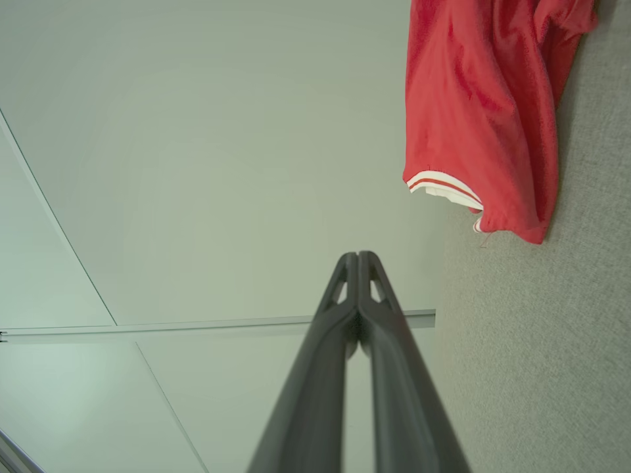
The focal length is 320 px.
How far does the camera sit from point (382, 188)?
710 millimetres

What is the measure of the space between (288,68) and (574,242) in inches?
22.75

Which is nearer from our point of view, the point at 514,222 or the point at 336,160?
the point at 514,222

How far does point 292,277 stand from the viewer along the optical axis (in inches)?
32.29

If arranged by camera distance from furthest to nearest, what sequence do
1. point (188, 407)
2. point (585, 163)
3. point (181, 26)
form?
point (188, 407), point (181, 26), point (585, 163)

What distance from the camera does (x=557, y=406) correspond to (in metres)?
0.169

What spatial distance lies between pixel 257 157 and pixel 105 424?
1.044 metres

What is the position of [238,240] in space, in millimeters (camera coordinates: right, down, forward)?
(-176, 8, 771)

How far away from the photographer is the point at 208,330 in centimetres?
89.6

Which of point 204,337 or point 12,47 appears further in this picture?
point 204,337

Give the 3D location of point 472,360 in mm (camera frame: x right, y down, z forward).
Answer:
(145, 115, 285)

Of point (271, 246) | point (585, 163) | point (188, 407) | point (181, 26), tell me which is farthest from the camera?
point (188, 407)

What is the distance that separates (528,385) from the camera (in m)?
0.196

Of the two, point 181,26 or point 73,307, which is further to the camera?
point 73,307

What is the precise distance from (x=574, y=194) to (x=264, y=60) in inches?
22.89

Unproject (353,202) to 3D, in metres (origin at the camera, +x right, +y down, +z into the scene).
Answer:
(0.086, -0.076, 0.727)

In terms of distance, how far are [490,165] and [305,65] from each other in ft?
1.716

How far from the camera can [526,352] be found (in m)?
0.199

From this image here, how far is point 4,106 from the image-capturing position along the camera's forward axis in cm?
64.7

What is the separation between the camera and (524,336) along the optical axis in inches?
7.87

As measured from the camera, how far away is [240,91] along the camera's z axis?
62.5cm

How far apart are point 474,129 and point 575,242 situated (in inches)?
3.08

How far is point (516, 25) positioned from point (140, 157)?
0.707 meters
